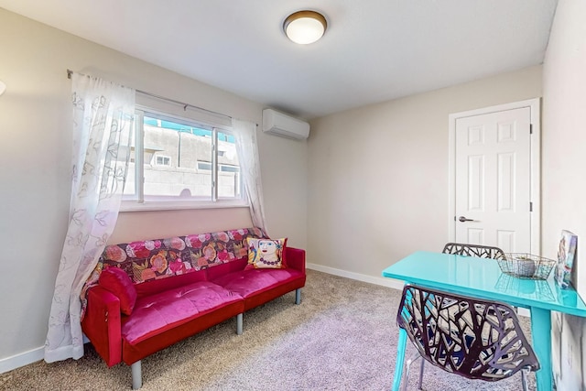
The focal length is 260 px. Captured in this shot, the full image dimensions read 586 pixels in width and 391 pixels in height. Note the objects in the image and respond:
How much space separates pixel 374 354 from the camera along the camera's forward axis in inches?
80.1

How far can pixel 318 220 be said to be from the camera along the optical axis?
14.3ft

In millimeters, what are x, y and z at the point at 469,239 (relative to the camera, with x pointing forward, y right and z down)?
(2969, 2011, 501)

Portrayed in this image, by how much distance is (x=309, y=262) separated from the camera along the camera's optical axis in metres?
4.46

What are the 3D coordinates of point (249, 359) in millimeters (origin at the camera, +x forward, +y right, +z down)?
(1968, -329, 1239)

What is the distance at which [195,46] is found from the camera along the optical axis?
2.30 meters

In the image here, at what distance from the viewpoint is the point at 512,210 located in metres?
2.73

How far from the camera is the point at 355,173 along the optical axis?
3904 millimetres

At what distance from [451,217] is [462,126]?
1.06 m

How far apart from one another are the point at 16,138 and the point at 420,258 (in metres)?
3.05

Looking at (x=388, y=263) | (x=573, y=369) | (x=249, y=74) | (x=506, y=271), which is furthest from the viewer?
(x=388, y=263)

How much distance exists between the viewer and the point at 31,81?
1.94 m

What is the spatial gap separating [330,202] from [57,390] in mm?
3489

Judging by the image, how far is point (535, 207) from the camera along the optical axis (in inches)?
102

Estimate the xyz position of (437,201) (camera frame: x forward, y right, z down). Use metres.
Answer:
(3.21, 1.78, 0.08)

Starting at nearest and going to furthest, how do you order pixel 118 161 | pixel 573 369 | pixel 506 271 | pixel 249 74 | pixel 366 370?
pixel 573 369
pixel 506 271
pixel 366 370
pixel 118 161
pixel 249 74

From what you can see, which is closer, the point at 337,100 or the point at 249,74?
the point at 249,74

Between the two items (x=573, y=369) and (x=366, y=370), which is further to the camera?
(x=366, y=370)

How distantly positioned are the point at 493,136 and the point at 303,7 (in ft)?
8.01

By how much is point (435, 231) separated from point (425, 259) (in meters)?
1.61

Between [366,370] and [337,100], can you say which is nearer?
[366,370]

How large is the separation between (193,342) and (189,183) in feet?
5.27

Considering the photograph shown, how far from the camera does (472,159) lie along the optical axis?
2959mm
